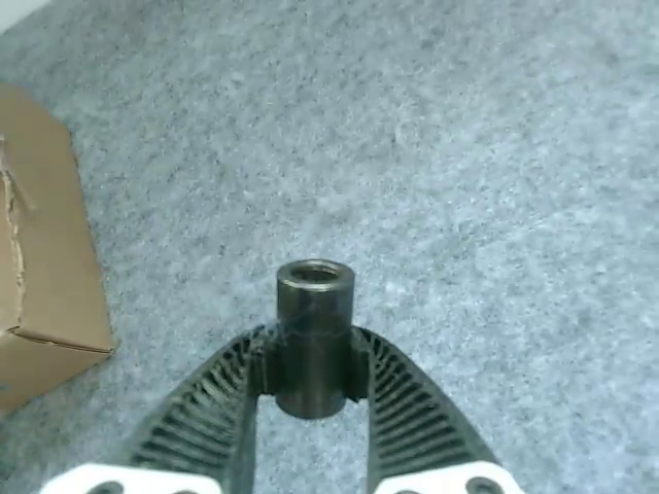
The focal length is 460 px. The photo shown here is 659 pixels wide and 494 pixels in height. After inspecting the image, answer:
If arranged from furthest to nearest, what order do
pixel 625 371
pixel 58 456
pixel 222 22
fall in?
1. pixel 222 22
2. pixel 58 456
3. pixel 625 371

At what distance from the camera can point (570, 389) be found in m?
0.150

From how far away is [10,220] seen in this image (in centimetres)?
19.0

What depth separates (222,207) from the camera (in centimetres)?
21.9

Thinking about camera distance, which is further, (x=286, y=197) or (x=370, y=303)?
(x=286, y=197)

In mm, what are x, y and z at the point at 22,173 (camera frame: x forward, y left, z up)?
(212, 146, 34)

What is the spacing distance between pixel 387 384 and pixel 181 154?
0.598 ft

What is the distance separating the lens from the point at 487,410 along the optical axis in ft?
0.510

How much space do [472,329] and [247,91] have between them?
0.535 ft

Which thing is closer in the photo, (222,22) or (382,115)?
(382,115)

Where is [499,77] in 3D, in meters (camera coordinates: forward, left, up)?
(0.197, -0.067, 0.072)

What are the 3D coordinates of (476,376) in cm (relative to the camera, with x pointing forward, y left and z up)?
(16.0, -4.6, -4.4)

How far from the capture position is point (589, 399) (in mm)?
148

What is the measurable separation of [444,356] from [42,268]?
0.541ft

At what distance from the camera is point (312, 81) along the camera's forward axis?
228mm

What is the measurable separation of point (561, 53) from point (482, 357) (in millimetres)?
129

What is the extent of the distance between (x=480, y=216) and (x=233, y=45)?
168 millimetres

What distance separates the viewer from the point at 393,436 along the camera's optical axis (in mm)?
86

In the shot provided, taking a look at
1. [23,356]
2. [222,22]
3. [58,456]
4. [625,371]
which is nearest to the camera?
[625,371]

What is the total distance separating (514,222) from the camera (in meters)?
0.174

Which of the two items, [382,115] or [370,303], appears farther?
[382,115]

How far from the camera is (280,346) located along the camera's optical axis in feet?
0.366

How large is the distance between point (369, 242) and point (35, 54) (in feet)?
0.928
